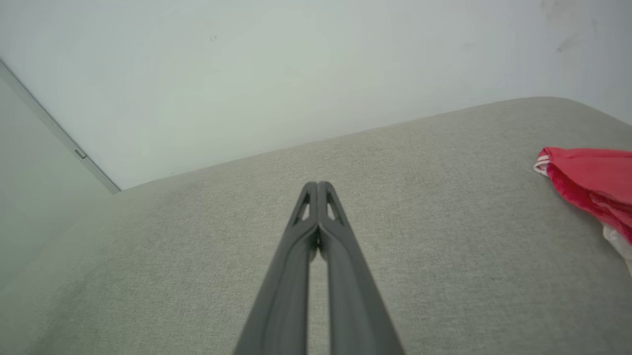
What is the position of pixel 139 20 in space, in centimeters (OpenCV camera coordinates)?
(-42.9, -37.9, 57.1)

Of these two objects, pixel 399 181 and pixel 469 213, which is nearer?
pixel 469 213

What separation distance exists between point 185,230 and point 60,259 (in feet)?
0.929

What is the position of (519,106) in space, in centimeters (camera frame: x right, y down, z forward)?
(34.1, -11.5, 39.3)

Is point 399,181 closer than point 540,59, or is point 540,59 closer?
point 399,181

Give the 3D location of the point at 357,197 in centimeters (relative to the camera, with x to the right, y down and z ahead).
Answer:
(5.3, 2.9, 30.8)

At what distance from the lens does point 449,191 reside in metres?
0.273

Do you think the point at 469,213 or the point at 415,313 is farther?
the point at 469,213

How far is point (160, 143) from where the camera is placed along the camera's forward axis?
2.533 ft

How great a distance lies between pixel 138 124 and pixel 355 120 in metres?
0.665

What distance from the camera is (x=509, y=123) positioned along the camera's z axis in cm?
35.3

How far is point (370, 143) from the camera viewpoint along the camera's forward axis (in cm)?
42.4

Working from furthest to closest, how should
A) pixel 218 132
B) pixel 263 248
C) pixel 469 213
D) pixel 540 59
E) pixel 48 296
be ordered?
pixel 218 132 > pixel 540 59 > pixel 48 296 > pixel 263 248 > pixel 469 213

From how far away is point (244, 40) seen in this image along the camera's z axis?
568 millimetres

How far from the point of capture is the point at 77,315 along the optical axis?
294 mm

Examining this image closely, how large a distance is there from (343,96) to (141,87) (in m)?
0.566

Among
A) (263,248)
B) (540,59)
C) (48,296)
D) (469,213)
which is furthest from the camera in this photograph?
(540,59)

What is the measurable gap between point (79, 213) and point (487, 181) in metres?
1.137

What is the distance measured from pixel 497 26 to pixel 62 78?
1147 mm

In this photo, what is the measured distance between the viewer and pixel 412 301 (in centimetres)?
19.7

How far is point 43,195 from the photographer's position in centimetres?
71.7

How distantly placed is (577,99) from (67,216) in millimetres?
1485

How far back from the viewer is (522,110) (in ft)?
1.239
